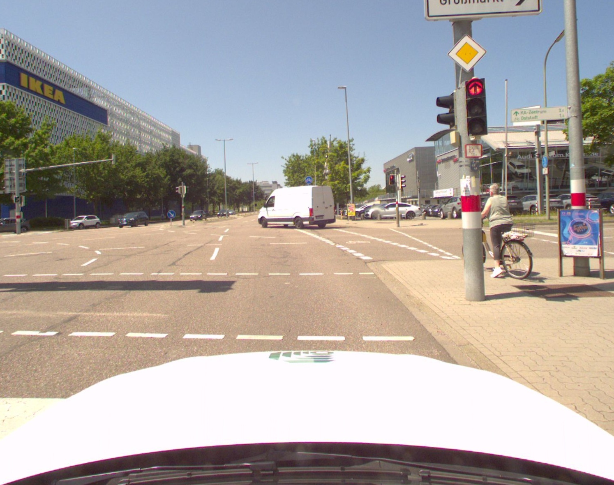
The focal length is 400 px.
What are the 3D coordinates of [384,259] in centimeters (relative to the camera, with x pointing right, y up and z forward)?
(200, -42, 1043)

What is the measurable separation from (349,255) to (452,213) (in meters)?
17.2

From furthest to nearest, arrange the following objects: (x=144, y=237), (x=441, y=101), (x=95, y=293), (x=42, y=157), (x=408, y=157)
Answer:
(x=408, y=157)
(x=42, y=157)
(x=144, y=237)
(x=95, y=293)
(x=441, y=101)

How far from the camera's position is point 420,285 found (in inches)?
282

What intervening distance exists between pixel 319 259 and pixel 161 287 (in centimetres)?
443

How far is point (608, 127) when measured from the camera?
18975 millimetres

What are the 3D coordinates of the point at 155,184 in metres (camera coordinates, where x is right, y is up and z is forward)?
(-25.26, 9.60, 65.34)

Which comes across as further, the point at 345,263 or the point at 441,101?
the point at 345,263

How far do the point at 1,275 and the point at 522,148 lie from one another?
149 feet

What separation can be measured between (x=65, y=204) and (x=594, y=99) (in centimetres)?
7845

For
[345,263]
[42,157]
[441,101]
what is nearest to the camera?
[441,101]

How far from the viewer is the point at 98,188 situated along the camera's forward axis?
53.7 m

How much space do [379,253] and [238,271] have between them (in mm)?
4499

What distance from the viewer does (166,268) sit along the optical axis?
9361 millimetres

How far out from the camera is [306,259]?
10457 millimetres

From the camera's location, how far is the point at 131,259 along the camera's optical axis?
36.9ft

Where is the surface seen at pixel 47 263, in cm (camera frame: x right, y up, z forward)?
(-724, -56, 1106)

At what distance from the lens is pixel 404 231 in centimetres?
1912

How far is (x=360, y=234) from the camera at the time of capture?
18.0 m

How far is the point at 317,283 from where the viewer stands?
7.73 m

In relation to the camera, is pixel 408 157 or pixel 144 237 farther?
pixel 408 157

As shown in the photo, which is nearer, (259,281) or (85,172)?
(259,281)

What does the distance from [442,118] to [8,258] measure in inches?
529
